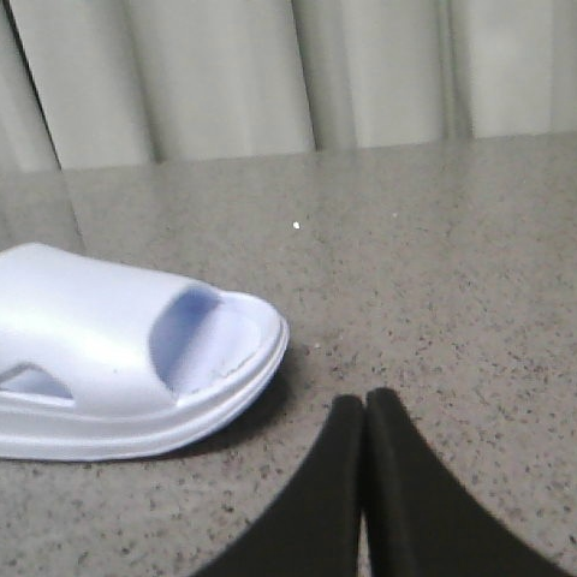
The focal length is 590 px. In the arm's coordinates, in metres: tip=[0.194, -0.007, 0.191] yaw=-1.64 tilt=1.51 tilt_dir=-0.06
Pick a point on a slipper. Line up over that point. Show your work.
Slipper: at (96, 354)
Spot straight below the gripper: below the picture
Error right in the picture ~ -0.102 m
Error up in the picture ~ 0.095 m
Picture right, in the arm's axes = (cos(yaw), sin(yaw)) = (cos(-1.64), sin(-1.64)) = (-0.069, -0.998)
Picture up, in the arm's axes = (-sin(yaw), cos(yaw)) = (0.998, -0.069)
Move = error right * picture right + error up * picture up = -0.102 * (-0.069, -0.998) + 0.095 * (0.998, -0.069) = (0.102, 0.095) m
Goal = tip + move = (0.194, -0.007) + (0.102, 0.095) = (0.296, 0.088) m
Length of the move = sqrt(0.102**2 + 0.095**2) = 0.139 m
Lined up to begin with (within 0.02 m)? 0.139 >= 0.02, so no
